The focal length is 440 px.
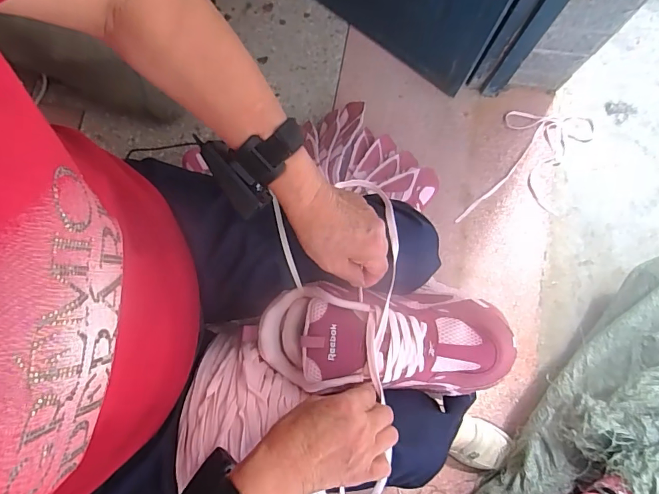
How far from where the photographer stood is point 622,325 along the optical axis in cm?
79.0

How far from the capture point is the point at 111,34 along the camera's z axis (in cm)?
29.3

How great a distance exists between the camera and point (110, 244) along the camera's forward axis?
241 millimetres

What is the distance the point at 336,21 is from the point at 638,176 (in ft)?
2.721

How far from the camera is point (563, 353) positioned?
0.965 metres

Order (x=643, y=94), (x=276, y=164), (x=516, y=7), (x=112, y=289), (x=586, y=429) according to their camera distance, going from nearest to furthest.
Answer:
(x=112, y=289) → (x=276, y=164) → (x=586, y=429) → (x=516, y=7) → (x=643, y=94)

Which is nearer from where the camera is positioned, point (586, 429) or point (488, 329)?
point (488, 329)

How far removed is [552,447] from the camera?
771 millimetres

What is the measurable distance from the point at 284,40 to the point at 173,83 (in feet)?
2.599

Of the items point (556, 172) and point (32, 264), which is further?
point (556, 172)

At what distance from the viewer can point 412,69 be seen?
100.8 centimetres

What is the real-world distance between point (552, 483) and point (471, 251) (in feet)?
1.469

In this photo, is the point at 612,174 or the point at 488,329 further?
the point at 612,174

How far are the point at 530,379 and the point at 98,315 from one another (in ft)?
2.976

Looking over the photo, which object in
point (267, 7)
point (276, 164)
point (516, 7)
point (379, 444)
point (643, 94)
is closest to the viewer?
point (276, 164)

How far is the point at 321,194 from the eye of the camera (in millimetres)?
356

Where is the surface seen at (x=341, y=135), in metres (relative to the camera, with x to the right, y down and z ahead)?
(0.023, -0.211, 0.833)

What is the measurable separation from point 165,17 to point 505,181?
854mm

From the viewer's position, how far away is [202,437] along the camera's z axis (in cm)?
39.4

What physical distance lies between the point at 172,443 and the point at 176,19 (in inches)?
14.00

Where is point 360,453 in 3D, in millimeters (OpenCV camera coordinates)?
(25, 168, 358)

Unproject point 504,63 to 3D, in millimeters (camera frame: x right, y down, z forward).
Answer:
(360, -376, 903)

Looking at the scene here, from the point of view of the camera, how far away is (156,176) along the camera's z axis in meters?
0.479
